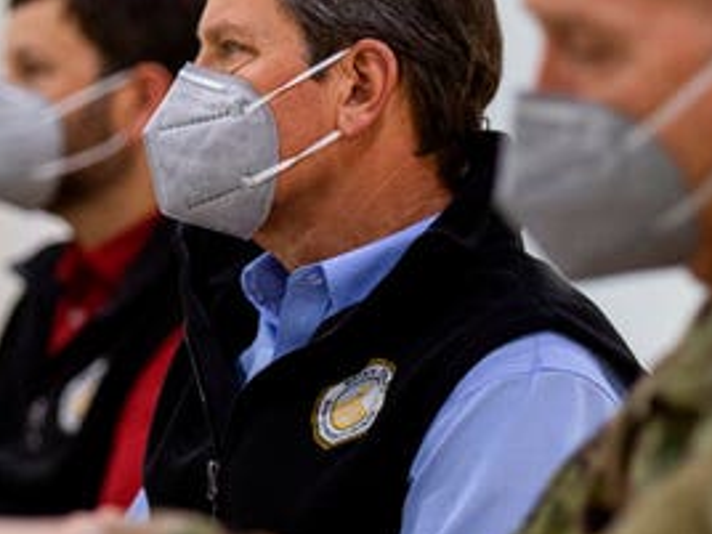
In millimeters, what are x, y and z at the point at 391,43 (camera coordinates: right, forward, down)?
(32, 3889, -202)

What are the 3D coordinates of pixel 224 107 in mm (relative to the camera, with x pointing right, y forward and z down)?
(-121, 3946, -146)

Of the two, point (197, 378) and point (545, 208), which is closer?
point (545, 208)

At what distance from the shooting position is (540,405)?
350 centimetres

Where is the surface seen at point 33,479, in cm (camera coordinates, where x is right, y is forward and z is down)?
(-42, 560, 28)

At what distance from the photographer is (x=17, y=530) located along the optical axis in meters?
2.13

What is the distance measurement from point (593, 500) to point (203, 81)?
5.25 ft

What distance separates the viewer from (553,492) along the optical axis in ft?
8.42

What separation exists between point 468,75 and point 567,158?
149 cm

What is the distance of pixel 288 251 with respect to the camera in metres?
4.01

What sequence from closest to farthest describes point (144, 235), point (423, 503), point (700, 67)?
point (700, 67), point (423, 503), point (144, 235)

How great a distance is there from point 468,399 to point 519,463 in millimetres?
117

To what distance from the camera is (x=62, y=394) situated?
5712 millimetres

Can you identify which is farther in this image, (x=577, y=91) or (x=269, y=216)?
(x=269, y=216)

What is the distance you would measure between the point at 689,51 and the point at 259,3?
1683 millimetres

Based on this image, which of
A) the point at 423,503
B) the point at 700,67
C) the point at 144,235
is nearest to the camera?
the point at 700,67

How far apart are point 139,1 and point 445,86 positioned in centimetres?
226

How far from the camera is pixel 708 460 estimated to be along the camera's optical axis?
6.63ft

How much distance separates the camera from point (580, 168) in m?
2.43

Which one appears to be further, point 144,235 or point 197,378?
point 144,235

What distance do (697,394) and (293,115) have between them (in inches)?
69.9

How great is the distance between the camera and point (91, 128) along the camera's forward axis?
611cm

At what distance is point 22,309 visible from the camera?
6173mm
